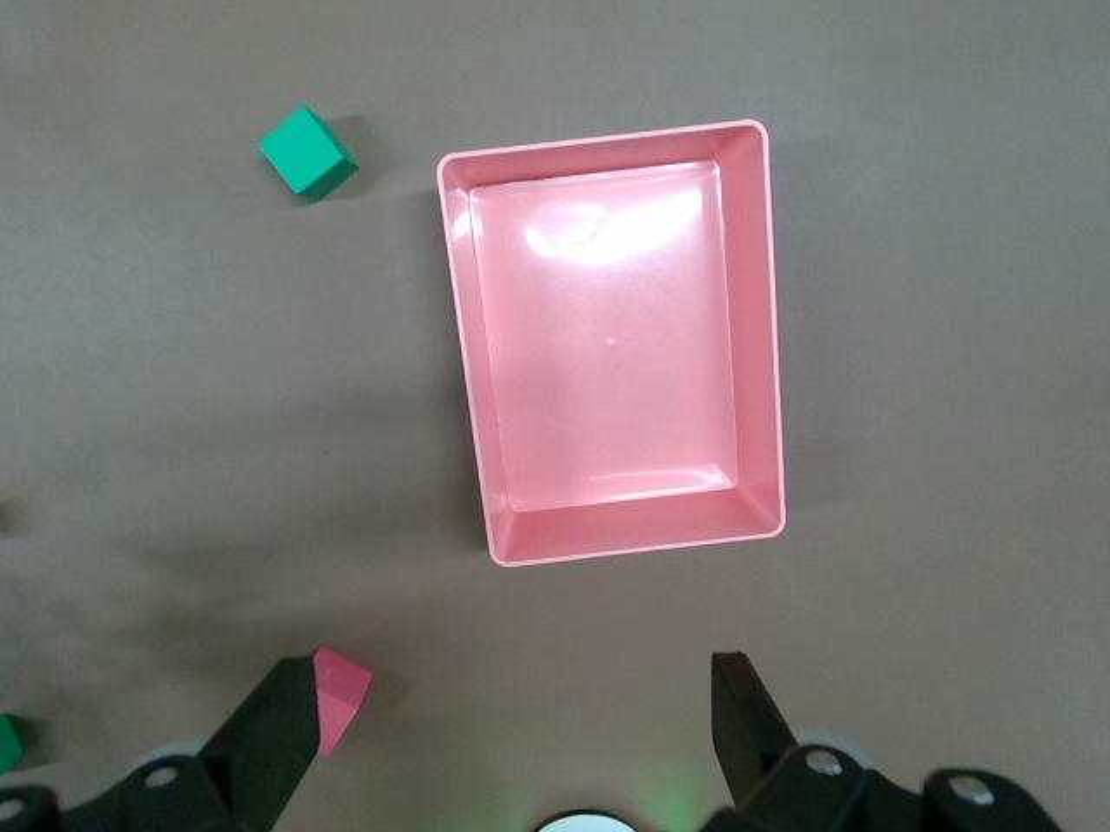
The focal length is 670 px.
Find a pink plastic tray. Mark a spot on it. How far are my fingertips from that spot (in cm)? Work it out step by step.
Where the fingertips would meet: pixel (514, 663), depth ≈ 16.4 cm
Pink plastic tray: pixel (614, 259), depth ≈ 59.3 cm
Ahead = object depth - fingertip depth = 59.3 - 16.4 = 42.9 cm
Right of the fingertips ≈ 6.0 cm
Down from the fingertips ≈ -20.1 cm
Total distance = √(ahead² + right² + down²) = √(42.9² + 6.0² + (-20.1)²) = 47.8 cm
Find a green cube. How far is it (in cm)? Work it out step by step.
Location: (302, 148)
Opposite edges: (281, 176), (334, 134)
Size in pixels = √((334 - 281)² + (176 - 134)²) = 68 px
Physical size ≈ 5.4 cm
Depth = focal length · physical size / size in pixels = 670 · 5.4 / 68 = 53.2 cm
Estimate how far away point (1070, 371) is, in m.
0.62
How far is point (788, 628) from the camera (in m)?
0.67
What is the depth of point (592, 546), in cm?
56.3
